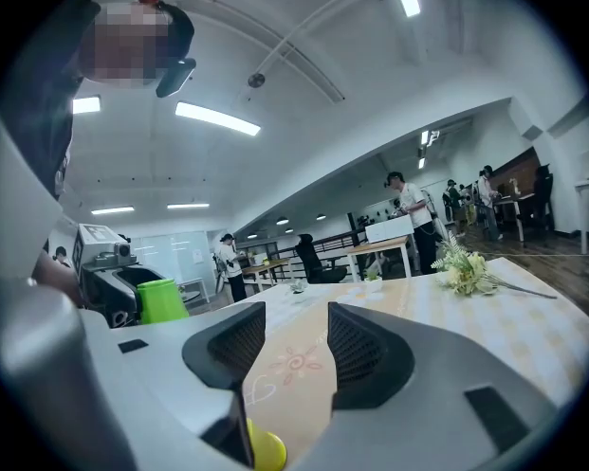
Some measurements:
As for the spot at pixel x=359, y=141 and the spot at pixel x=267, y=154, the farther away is the spot at pixel x=267, y=154.
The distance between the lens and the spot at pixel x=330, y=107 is 2.24 metres.
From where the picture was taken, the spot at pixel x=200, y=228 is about 4.52 metres away.
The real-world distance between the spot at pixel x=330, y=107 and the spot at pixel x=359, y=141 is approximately 1.07 metres.
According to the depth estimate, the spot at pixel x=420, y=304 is 0.29 metres from the camera.
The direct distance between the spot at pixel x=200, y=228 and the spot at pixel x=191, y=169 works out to 2.09 metres.
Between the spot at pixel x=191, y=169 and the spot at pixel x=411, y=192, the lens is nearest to the spot at pixel x=411, y=192.
